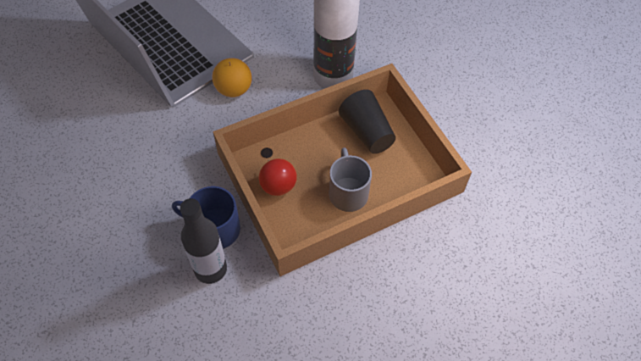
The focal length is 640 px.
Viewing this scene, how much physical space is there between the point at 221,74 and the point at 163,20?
26.6 centimetres

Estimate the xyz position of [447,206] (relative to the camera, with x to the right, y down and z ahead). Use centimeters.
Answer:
(24.8, 5.0, 123.3)

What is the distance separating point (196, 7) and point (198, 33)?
3.32 inches

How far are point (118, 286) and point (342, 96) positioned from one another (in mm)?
571

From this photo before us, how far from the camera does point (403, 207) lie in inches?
45.86

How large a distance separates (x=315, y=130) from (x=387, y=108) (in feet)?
0.540

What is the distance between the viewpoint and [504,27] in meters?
1.485

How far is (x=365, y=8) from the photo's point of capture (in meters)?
1.512

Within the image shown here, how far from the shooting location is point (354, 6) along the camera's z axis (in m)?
1.191

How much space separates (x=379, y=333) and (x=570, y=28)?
88.2cm

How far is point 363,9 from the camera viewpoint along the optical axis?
1.509 metres

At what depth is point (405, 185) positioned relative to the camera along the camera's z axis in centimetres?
125.3

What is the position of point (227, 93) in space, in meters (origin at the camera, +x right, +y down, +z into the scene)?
(-0.194, -0.181, 1.326)

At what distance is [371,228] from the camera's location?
117.3cm

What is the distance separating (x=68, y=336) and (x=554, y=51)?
117.4 cm

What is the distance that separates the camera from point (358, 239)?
1.187 m

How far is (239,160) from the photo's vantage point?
1.278 meters

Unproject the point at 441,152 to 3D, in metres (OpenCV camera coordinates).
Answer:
(0.238, -0.056, 1.241)

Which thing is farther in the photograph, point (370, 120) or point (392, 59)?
point (392, 59)
